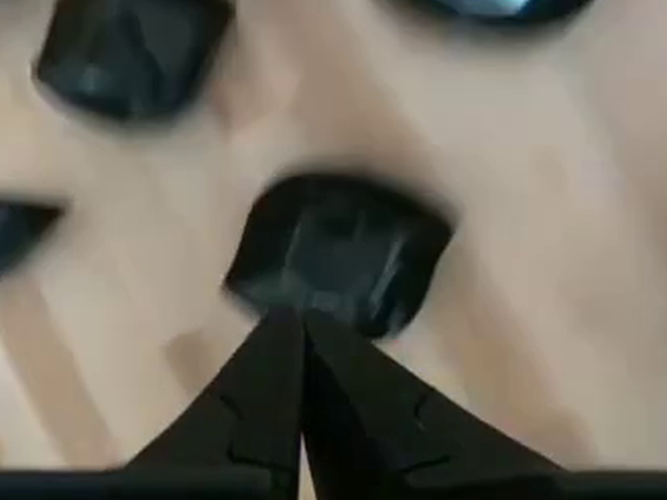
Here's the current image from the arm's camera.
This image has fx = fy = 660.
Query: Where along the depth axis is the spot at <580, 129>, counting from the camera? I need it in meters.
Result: 0.324
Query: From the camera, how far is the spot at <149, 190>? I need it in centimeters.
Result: 34.6
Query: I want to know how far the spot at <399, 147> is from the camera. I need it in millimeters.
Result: 332
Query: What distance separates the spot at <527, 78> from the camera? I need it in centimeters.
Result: 32.2
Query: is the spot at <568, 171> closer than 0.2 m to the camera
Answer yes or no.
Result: No
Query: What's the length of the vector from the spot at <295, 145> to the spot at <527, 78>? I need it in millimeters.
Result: 113
